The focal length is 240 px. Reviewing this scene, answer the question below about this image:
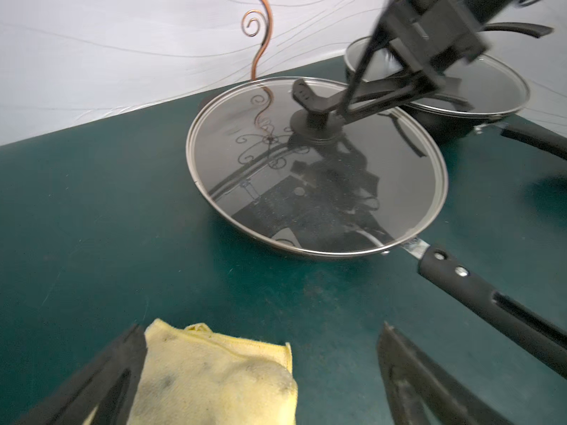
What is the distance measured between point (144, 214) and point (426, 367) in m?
0.34

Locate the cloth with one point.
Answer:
[215, 379]

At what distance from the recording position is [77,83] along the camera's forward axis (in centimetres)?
37.8

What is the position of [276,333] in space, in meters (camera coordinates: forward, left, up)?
(0.252, 0.009, -0.118)

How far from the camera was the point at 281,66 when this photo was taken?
600 millimetres

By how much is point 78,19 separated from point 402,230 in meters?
0.53

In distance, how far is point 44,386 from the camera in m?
0.20

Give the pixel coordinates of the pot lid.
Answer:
[292,198]

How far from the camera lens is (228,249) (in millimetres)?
299

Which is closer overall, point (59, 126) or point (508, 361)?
point (508, 361)

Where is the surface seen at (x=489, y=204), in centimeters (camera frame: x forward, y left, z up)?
(39.1, -30.9, 1.2)

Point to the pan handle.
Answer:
(513, 313)

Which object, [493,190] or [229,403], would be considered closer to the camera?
[229,403]

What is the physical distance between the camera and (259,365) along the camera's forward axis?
21.3 cm

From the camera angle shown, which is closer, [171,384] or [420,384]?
[420,384]

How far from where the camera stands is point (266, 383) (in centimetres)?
19.8

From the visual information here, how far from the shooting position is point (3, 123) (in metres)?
0.35

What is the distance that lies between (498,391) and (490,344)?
4.0cm

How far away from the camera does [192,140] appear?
0.28 metres

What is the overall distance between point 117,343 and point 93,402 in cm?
1.6
